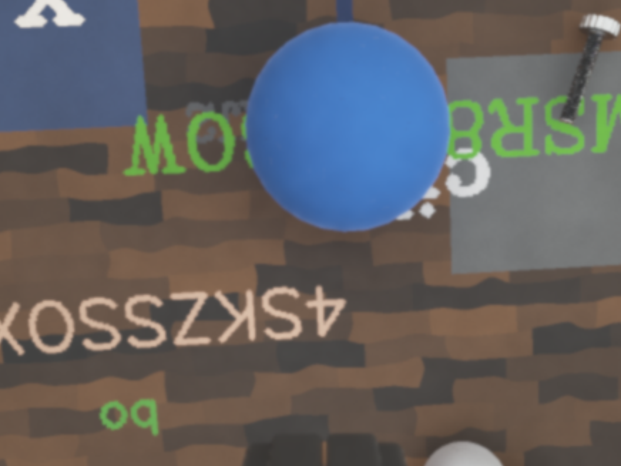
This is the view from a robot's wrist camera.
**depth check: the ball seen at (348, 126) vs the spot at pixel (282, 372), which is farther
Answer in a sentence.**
The spot at pixel (282, 372) sits farther back.

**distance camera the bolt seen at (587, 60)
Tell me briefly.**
Roughly 8.9 inches.

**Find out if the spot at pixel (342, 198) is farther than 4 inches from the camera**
Yes

